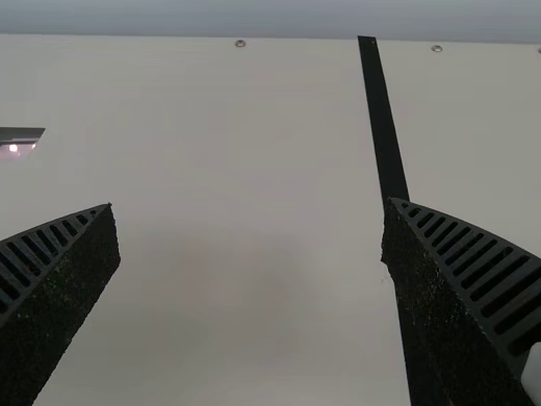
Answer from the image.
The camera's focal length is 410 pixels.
The point at (195, 206) appears at a camera distance of 0.35 meters.
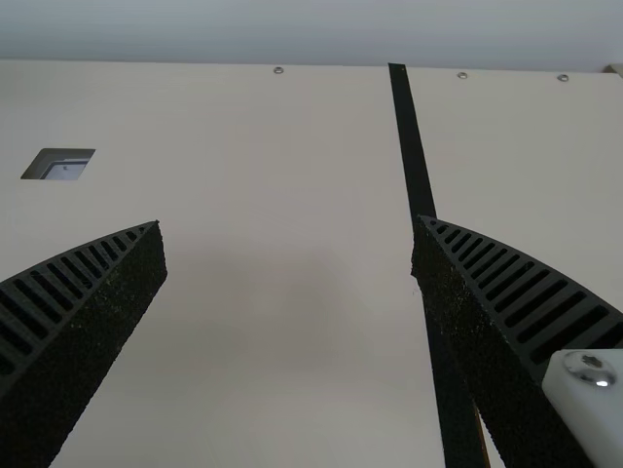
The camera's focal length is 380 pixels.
The point at (394, 334) appears at a camera distance of 0.28 meters.
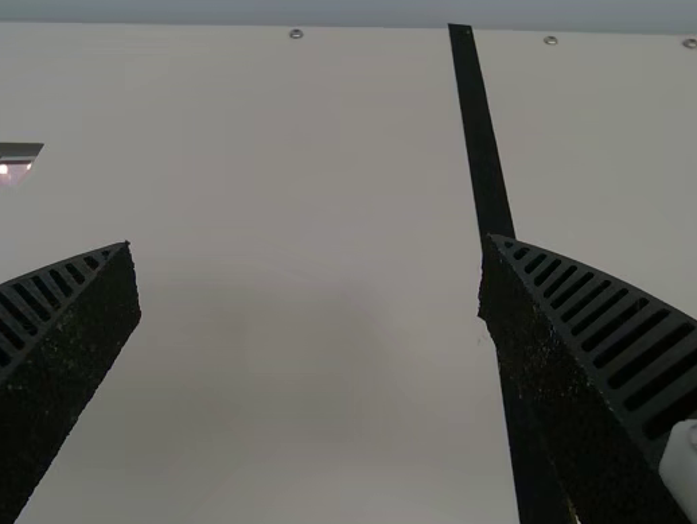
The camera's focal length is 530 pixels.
The point at (82, 14) appears at a camera distance of 0.56 meters.
